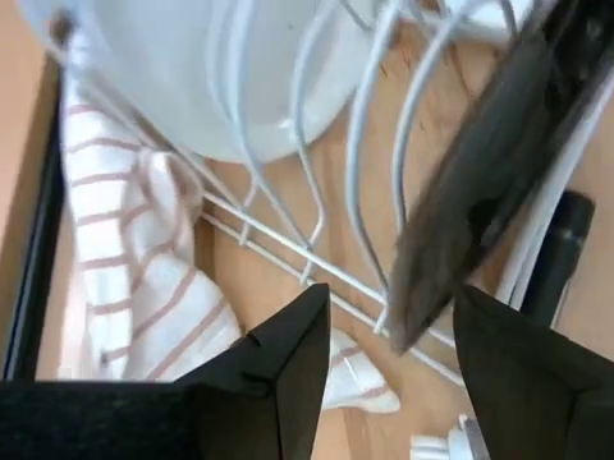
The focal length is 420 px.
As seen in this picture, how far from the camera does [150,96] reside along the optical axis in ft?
0.914

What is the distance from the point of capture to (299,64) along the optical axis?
0.332 meters

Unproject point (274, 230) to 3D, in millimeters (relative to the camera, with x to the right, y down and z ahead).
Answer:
(-27, 1, 354)

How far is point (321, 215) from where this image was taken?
33.9 cm

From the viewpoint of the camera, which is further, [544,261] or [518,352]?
[544,261]

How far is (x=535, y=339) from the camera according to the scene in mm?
69

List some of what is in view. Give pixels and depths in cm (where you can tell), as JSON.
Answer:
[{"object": "dark plate", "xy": [505, 152]}, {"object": "white plate", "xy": [211, 64], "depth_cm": 27.7}, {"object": "white wire rack", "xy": [311, 243]}]

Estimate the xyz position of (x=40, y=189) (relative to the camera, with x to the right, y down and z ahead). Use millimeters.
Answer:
(-305, -46, 499)

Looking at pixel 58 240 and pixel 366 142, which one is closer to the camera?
pixel 366 142

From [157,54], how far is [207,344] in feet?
0.650

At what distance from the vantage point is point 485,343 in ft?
0.256

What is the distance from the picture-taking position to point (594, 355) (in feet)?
0.206

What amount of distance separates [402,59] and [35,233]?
0.425m

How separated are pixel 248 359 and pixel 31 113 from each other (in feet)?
2.182

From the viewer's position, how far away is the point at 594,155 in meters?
0.271

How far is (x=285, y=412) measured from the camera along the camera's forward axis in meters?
0.064

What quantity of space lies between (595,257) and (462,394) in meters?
0.122

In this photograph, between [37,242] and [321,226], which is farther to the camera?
[37,242]
